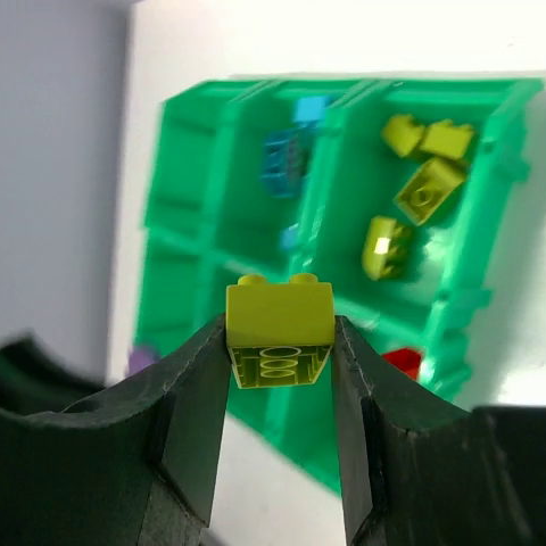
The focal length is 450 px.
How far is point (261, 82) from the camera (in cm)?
42.8
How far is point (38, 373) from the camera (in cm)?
33.9
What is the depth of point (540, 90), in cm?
27.4
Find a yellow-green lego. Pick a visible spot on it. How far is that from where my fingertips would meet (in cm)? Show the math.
Where the fingertips would meet: at (281, 326), depth ~ 14.9 cm
Yellow-green lego: at (280, 324), depth ~ 12.9 cm
Ahead = object depth - fingertip depth = 12.9 - 14.9 = -2.0 cm
Right of the fingertips ~ 0.0 cm
Down from the fingertips ~ -0.3 cm
Distance = sqrt(ahead**2 + right**2 + down**2) = sqrt((-2.0)**2 + 0.0**2 + (-0.3)**2) = 2.0 cm
